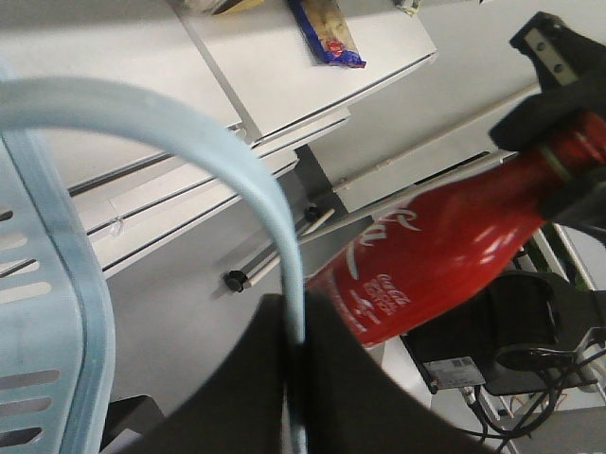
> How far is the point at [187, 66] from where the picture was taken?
around 53.0 cm
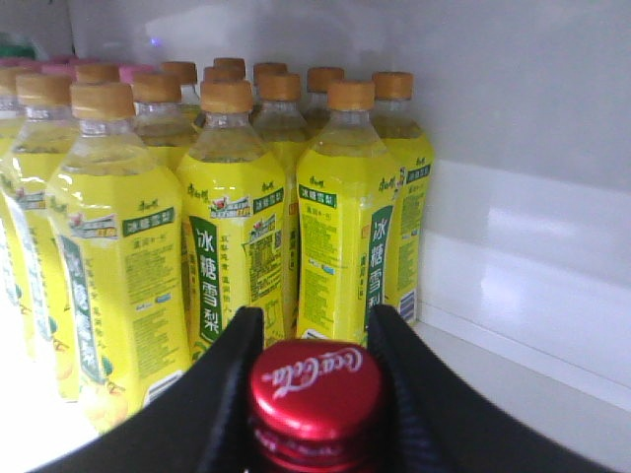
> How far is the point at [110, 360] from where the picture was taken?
around 27.8 cm
